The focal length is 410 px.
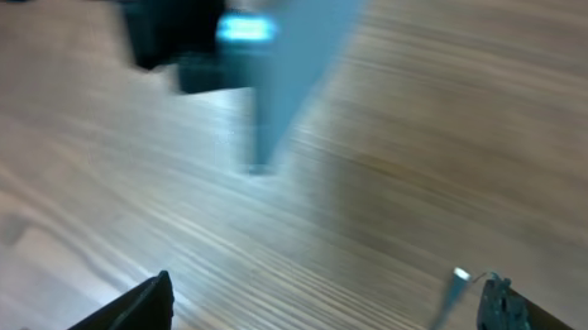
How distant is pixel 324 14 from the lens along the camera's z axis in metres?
0.160

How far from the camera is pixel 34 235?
0.573m

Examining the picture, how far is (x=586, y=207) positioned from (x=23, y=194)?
68.3 centimetres

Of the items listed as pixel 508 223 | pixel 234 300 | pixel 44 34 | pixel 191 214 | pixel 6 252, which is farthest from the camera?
pixel 44 34

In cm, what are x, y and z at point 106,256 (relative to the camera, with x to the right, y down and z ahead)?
(-22.9, 11.2, 52.7)

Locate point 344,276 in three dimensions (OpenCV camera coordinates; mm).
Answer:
(53, 113, 421)

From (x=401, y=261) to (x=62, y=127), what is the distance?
49.2cm

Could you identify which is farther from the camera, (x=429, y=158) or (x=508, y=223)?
(x=429, y=158)

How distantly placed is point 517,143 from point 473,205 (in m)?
0.075

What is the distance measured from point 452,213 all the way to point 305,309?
178 mm

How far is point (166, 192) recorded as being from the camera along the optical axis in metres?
0.514

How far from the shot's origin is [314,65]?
16.8cm

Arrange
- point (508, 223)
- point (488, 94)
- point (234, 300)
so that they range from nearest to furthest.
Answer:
point (508, 223)
point (488, 94)
point (234, 300)

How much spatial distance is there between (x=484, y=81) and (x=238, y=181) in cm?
29.2

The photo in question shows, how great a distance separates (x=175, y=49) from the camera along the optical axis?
22.2 centimetres

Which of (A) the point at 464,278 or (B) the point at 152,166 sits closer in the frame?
(A) the point at 464,278

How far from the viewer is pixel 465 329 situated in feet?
1.225

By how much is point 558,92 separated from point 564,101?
11 mm

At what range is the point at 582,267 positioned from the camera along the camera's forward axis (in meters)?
0.349

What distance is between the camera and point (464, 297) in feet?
1.242

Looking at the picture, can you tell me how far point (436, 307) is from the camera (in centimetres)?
38.5

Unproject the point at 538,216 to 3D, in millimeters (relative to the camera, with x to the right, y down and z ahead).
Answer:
(229, 49, 368)
